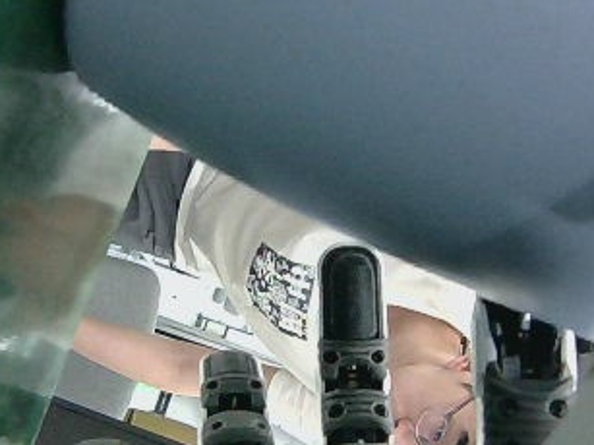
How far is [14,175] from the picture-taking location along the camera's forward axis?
5.60 inches

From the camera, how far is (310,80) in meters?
0.131

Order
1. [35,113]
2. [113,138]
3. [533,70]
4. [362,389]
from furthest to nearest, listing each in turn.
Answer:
[362,389]
[113,138]
[35,113]
[533,70]

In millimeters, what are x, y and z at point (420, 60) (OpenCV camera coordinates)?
(17, -22, 125)

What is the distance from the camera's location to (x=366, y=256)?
0.247 metres

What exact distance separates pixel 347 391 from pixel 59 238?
94mm

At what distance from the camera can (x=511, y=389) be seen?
18.3 cm

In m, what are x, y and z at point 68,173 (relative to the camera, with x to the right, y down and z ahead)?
(-0.042, -0.009, 0.166)

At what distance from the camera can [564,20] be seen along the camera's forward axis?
0.396ft

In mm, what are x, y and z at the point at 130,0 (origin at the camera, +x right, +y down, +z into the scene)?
(-25, -33, 136)

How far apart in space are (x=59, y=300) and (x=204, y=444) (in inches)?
2.76

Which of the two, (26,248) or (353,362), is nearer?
(26,248)

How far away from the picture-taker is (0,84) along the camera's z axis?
0.126 meters

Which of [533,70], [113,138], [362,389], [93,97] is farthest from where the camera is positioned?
[362,389]

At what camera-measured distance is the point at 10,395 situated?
17.7 cm

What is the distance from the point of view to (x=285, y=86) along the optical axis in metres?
0.134

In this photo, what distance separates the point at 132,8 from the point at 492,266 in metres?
0.068

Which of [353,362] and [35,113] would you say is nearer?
[35,113]

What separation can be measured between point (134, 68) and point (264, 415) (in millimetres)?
123

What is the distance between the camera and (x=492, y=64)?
123 millimetres

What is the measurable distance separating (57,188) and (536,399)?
104 mm

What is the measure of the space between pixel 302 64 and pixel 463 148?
2.6 cm
